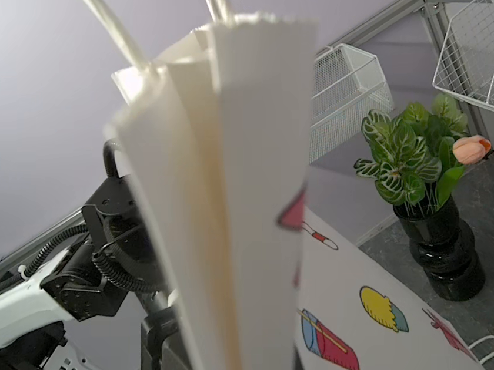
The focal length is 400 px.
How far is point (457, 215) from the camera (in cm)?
62.5
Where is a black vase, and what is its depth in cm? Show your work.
Position in the image: (440, 234)
Endpoints: (415, 259), (473, 236)
Apparent span = sqrt((473 - 415)^2 + (259 - 236)^2) = 62 px
True span ≈ 9.7 cm
Distance = focal length * true span / apparent span = 400 * 9.7 / 62 = 62.6 cm
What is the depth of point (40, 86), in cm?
71.7
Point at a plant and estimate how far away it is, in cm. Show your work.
Position in the image: (416, 170)
Endpoints: (402, 205), (421, 104)
Apparent span = sqrt((421 - 402)^2 + (205 - 104)^2) = 103 px
True span ≈ 15.1 cm
Distance = focal length * true span / apparent span = 400 * 15.1 / 103 = 58.6 cm
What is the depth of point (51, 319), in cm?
39.6
